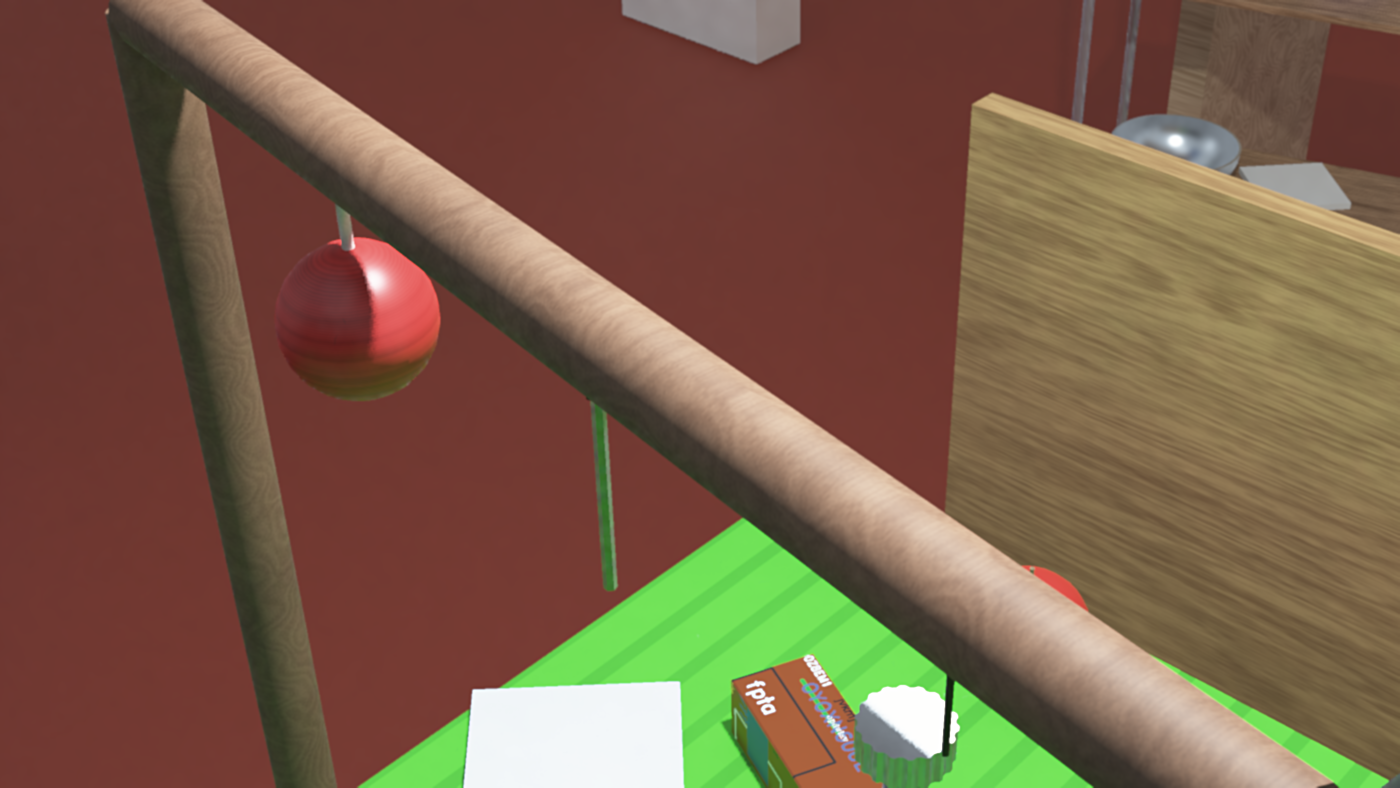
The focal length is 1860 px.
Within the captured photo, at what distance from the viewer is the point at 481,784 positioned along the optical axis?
0.883 meters

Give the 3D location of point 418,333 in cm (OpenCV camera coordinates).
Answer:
(-7.2, -1.6, 47.7)

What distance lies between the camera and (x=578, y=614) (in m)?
2.143

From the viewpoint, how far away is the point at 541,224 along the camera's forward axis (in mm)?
2890

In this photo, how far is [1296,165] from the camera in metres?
2.345

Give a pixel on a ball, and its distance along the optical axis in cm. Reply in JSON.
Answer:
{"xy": [357, 320], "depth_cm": 46.8}

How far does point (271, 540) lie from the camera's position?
63.6 centimetres

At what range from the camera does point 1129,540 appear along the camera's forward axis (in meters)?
1.159

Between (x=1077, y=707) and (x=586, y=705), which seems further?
(x=586, y=705)

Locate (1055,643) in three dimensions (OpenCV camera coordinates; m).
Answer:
(0.056, 0.039, 0.292)

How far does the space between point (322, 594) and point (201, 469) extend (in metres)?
0.318

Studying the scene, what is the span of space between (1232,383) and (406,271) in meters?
0.684

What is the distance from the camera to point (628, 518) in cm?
228.6

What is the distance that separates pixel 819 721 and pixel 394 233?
506 mm

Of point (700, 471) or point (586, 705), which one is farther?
point (586, 705)

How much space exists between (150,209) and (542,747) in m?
0.418

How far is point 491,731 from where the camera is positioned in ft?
2.989

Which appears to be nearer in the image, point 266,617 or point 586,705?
point 266,617
